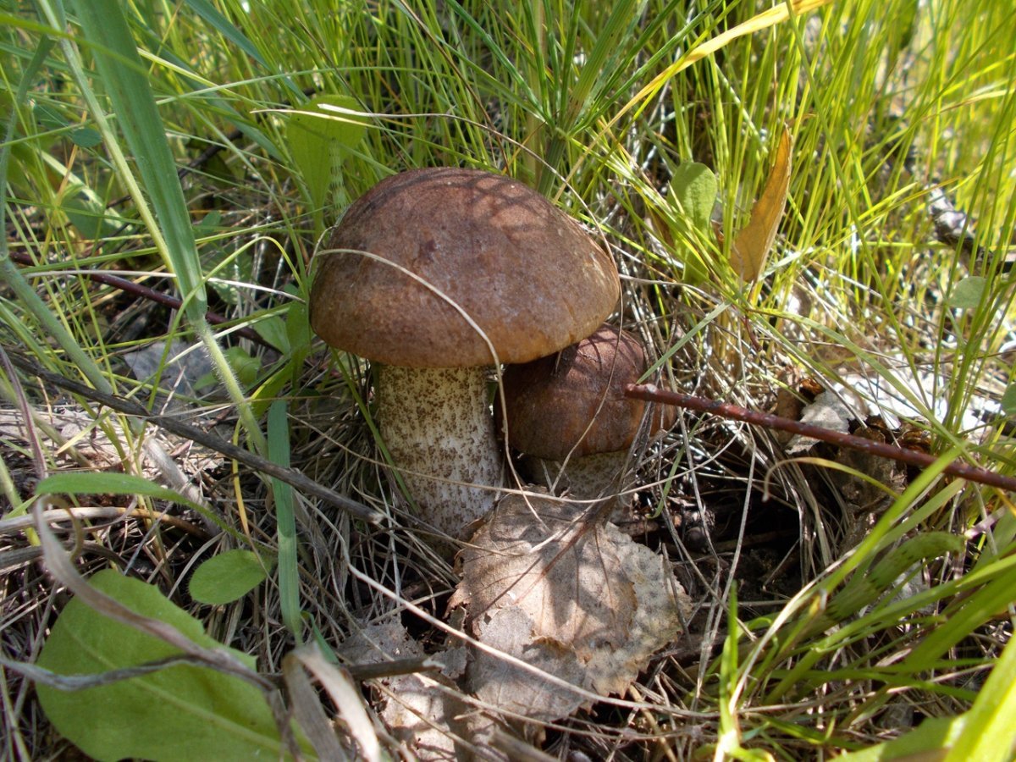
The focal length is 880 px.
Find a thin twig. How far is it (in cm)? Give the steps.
Location: (151, 295)
Edges: (12, 251), (273, 346)
Size in the image = sqrt((273 - 12)**2 + (346 - 251)**2) = 278 px
Actual size ~ 7.8 cm
Distance from the camera = focal length * actual size / size in the image = 880 * 7.8 / 278 = 24.7 cm
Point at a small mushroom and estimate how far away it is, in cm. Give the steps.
Location: (453, 317)
Edges: (426, 518), (474, 171)
Size in the image = sqrt((474 - 426)**2 + (518 - 171)**2) = 350 px
Actual size ~ 8.2 cm
Distance from the camera = focal length * actual size / size in the image = 880 * 8.2 / 350 = 20.6 cm
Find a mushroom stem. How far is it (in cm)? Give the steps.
Location: (442, 442)
Edges: (416, 369), (468, 523)
Size in the image = sqrt((468 - 416)**2 + (523 - 369)**2) = 163 px
Actual size ~ 4.5 cm
Distance from the camera = focal length * actual size / size in the image = 880 * 4.5 / 163 = 24.3 cm
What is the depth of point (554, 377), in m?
0.24
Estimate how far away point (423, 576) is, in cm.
23.4
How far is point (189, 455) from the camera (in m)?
0.25
